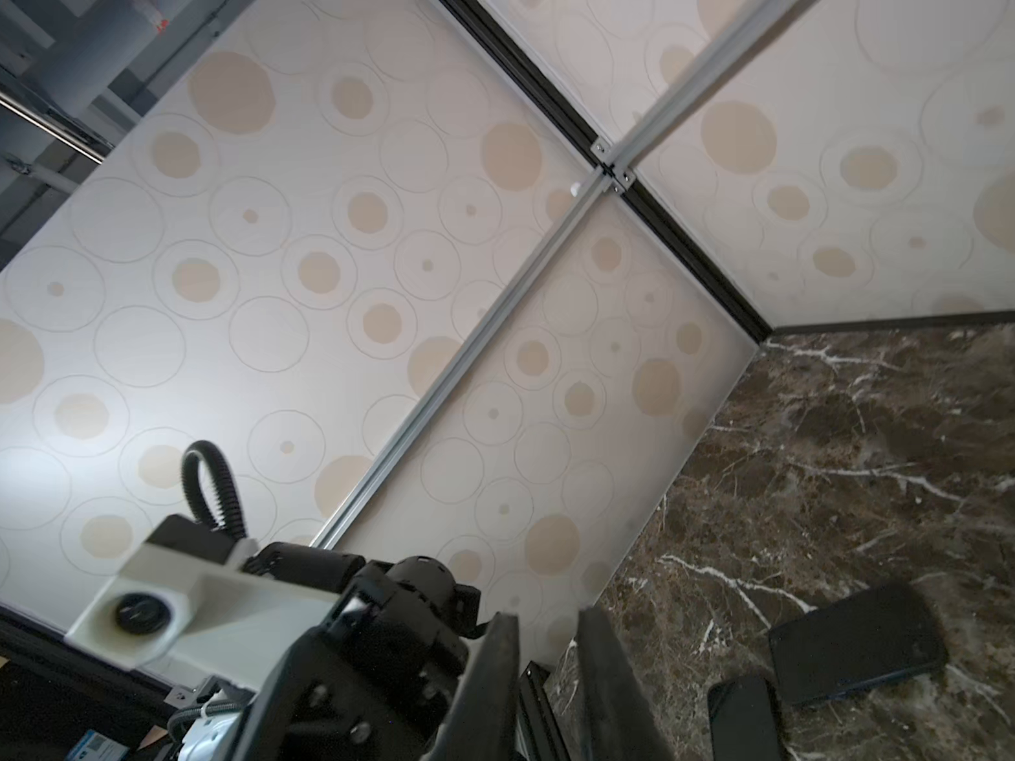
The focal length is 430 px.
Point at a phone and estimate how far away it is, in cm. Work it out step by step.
Position in the image: (862, 642)
Endpoints: (774, 668), (933, 619)
Span in pixels = sqrt((933 - 774)^2 + (668 - 619)^2) = 166 px
Real span: about 14.7 cm
Distance = focal length * real span / span in pixels = 430 * 14.7 / 166 = 38.1 cm
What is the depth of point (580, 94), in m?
0.70
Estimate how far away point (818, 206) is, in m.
0.58
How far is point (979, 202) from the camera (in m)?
0.45
